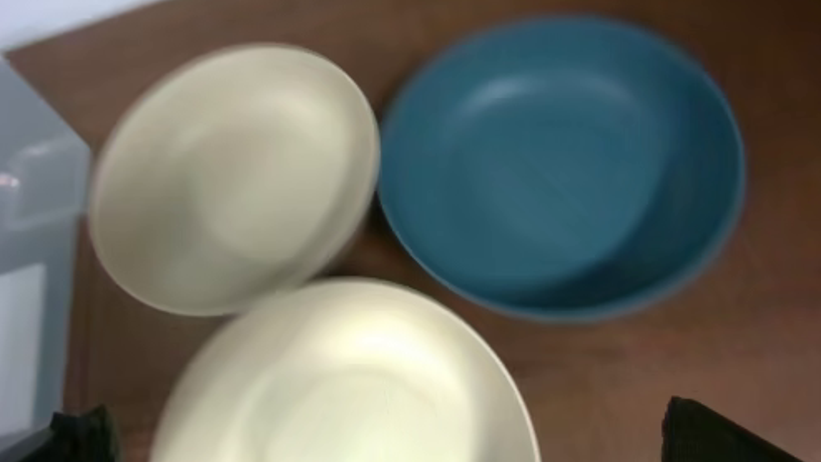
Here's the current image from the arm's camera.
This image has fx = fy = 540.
Do I correct left or right to get aligned with the blue bowl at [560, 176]?
[1] right [2] left
[1]
How far ahead along the tool axis is the blue bowl from the TCP?
[1] 0.26 m [2] 0.14 m
[1]
